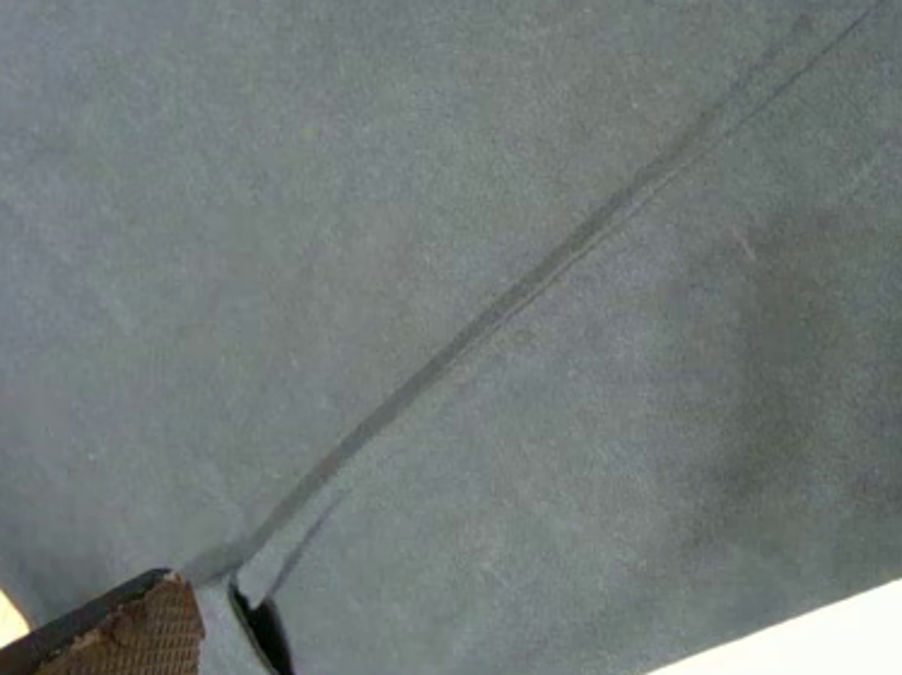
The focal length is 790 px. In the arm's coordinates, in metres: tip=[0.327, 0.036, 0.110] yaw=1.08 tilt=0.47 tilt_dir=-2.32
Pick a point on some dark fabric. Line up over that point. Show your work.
Dark fabric: at (539, 273)
Where the gripper would land: (776, 336)
Offset right in the picture ≈ -0.069 m
Offset up in the picture ≈ 0.008 m
Picture right, in the arm's axes = (cos(yaw), sin(yaw)) = (cos(1.08), sin(1.08)) = (0.471, 0.882)
Picture up, in the arm's axes = (-sin(yaw), cos(yaw)) = (-0.882, 0.471)
Move = offset right × picture right + offset up × picture up = -0.069 × (0.471, 0.882) + 0.008 × (-0.882, 0.471) = (-0.040, -0.057) m
Target = tip + move = (0.327, 0.036) + (-0.040, -0.057) = (0.287, -0.021) m
Length of the move = √((-0.040)² + (-0.057)²) = 0.070 m
Lined up already (within 0.02 m)? 0.070 ≥ 0.02, so no
